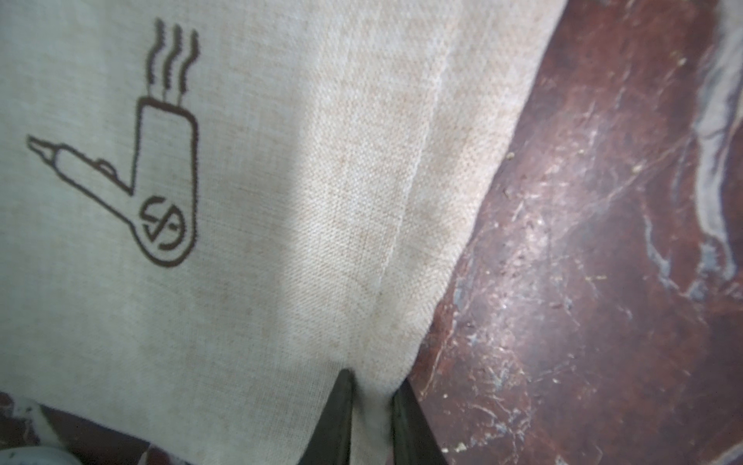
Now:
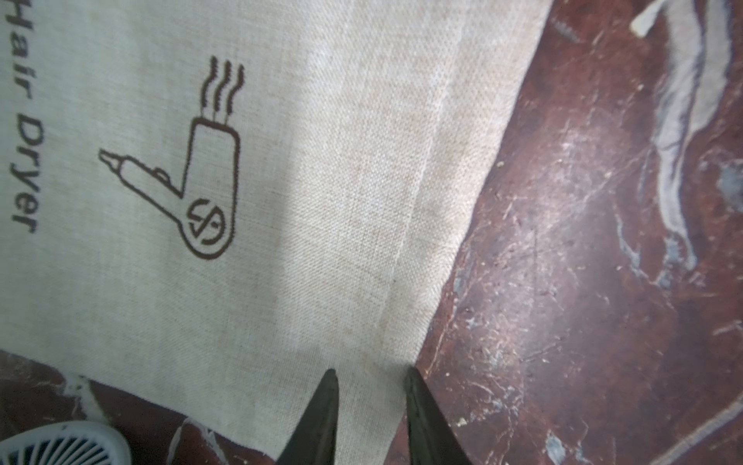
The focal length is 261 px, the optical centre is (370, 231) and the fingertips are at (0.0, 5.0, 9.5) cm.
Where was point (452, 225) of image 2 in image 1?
[449, 232]
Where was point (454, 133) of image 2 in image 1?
[455, 117]
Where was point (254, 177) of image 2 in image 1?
[217, 170]
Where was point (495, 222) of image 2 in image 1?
[503, 224]
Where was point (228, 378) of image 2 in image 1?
[198, 399]
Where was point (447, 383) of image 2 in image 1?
[445, 406]
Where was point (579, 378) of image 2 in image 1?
[594, 400]
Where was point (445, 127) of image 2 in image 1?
[444, 109]
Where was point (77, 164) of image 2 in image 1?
[3, 154]
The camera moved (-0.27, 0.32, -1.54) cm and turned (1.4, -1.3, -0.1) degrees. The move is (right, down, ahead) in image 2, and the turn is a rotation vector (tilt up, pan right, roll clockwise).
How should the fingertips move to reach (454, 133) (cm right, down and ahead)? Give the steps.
In image 1: (455, 117)
Lens distortion: small
With the camera's turn undone = (455, 117) rotated by (-1.4, 1.3, 0.1) degrees = (461, 124)
Parallax in y = 124 - 133 = -9 px, too small to triangulate
Depth: about 8.9 cm
Right of the camera: about 2.9 cm
Down from the camera: about -3.1 cm
Offset = (right, down, depth) - fingertips = (2.9, -3.1, 8.9) - (0.0, 5.0, 9.5) = (2.9, -8.1, -0.6) cm
Between the fingers? no
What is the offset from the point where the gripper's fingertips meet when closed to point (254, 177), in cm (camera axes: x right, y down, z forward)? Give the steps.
In image 1: (217, 170)
Lens distortion: small
With the camera's turn undone = (217, 170) rotated by (-1.4, 1.3, 0.1) degrees = (226, 177)
Parallax in x = 226 - 254 = -28 px
Pixels from centre = 226 - 370 = -144 px
Depth = (focal length * move right - pixels from centre * move ahead) / parallax = (261 * (-0.27) - (-144) * (-1.54)) / (-28) = (-70.47 - 221.76) / (-28) = -292.23 / (-28) = 10.4 cm
Right of the camera: about -4.6 cm
Down from the camera: about -2.0 cm
Offset = (right, down, depth) - fingertips = (-4.6, -2.0, 10.4) - (0.0, 5.0, 9.5) = (-4.6, -7.0, 0.9) cm
Between the fingers? no
